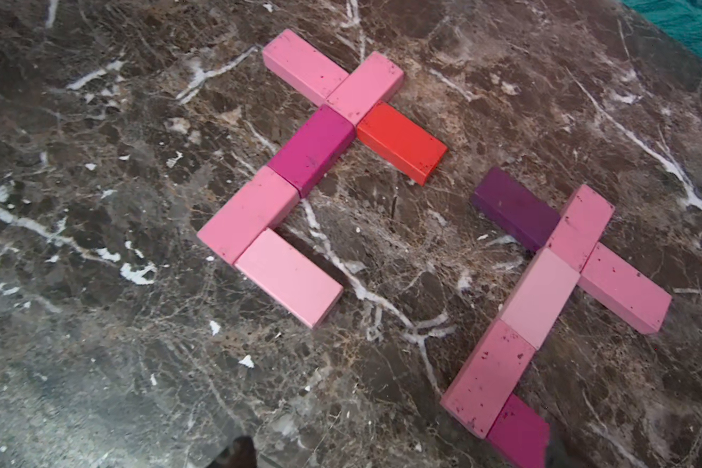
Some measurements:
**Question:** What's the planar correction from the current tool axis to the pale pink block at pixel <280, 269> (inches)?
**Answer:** left by 2.9, down by 0.8

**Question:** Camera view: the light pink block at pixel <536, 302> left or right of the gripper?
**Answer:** right

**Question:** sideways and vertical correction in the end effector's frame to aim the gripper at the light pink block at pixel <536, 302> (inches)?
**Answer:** right by 3.5, down by 1.8

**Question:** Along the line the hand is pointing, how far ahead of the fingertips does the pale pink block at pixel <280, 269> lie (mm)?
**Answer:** 127

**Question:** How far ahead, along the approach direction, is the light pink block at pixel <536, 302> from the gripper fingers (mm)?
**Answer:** 133

